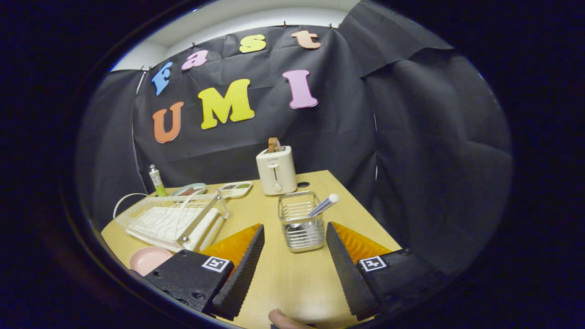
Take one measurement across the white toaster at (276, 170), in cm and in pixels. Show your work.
Physical size ≈ 12.3 cm
Edges: (259, 174), (294, 168)
Size in pixels = √((294 - 259)² + (174 - 168)²) = 36 px
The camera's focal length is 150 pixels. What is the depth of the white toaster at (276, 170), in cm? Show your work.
Distance = focal length · physical size / size in pixels = 150 · 12.3 / 36 = 51.2 cm
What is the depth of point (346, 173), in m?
0.861
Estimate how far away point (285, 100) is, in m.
0.744
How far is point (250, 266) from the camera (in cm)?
8.1
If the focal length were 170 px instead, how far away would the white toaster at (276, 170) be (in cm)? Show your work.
Distance = focal length · physical size / size in pixels = 170 · 12.3 / 36 = 58.1 cm
